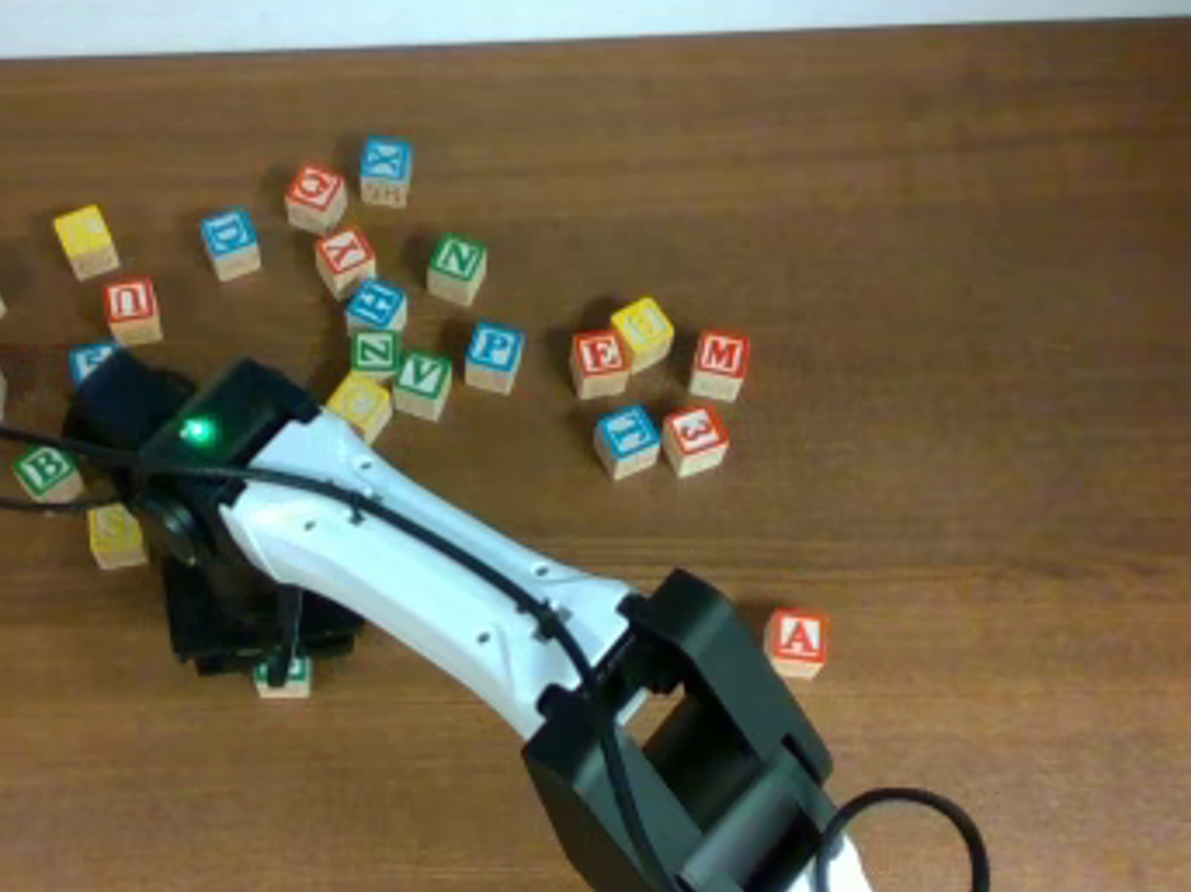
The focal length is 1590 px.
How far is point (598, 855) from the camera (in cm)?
57.2
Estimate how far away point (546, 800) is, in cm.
56.3
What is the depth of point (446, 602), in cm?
58.7
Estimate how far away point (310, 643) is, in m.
0.842
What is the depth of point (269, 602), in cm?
78.1
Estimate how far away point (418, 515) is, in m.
0.611
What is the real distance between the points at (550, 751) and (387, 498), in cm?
13.3
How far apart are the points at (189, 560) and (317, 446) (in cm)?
8.6
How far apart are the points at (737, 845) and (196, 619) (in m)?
0.346
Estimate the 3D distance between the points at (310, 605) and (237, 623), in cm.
4.1
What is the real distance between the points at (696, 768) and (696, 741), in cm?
1.2
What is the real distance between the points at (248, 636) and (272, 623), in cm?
2.3
